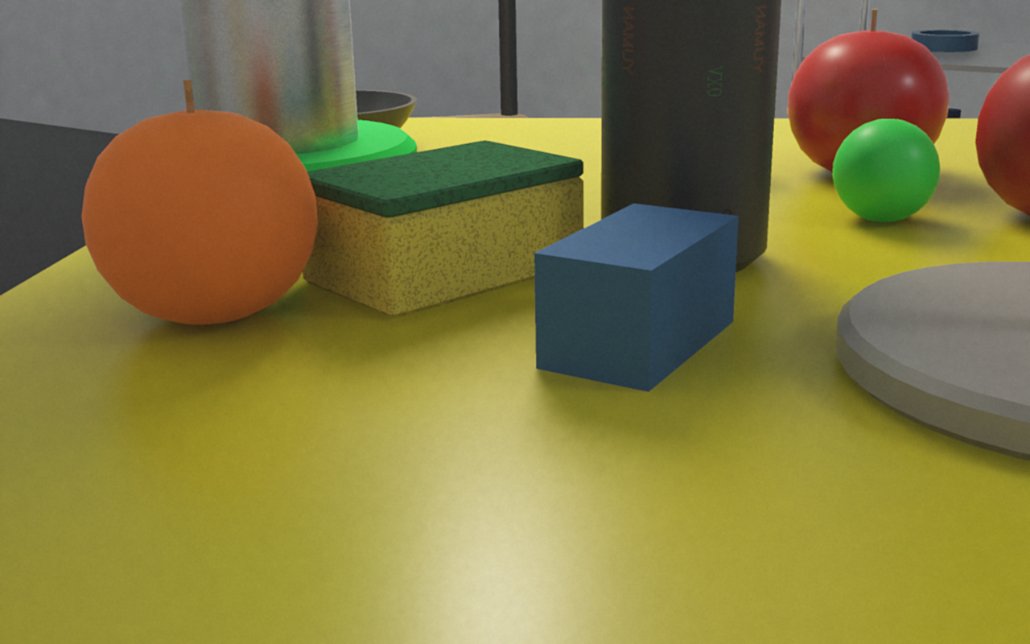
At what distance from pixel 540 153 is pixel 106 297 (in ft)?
0.544

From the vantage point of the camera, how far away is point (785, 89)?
286.3 centimetres

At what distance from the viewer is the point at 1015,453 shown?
0.273 m

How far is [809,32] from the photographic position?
278.8cm

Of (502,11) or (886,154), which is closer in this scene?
(886,154)

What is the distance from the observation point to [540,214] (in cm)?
40.8

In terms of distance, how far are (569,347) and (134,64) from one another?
4.258 m

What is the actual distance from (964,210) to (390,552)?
1.164 feet

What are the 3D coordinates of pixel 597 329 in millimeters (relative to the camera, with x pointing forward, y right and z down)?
(319, 23, 2)

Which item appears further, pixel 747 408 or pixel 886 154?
pixel 886 154

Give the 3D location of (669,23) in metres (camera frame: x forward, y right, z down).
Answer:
(0.379, 0.051, -0.099)

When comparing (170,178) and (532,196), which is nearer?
(170,178)

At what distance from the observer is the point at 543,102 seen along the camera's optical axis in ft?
10.741

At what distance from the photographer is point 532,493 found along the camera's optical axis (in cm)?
26.2

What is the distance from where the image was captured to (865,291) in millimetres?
352

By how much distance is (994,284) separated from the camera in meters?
0.356

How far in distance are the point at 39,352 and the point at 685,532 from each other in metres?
0.217

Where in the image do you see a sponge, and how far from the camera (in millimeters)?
[440,223], 379 millimeters
